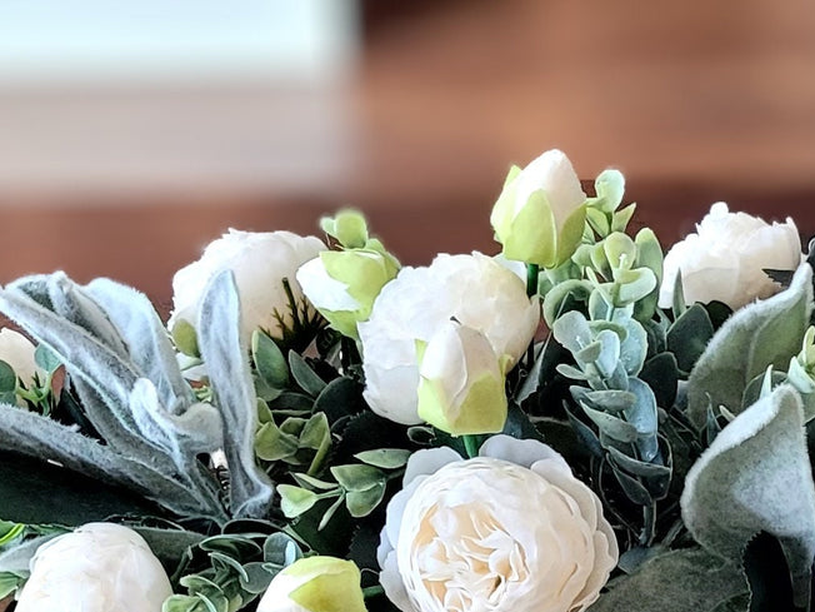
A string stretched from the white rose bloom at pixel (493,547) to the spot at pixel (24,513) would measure 17 cm.
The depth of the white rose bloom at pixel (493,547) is 83 cm.
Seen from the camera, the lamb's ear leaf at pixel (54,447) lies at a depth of 87 cm.
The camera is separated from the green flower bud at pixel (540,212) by 88 cm.
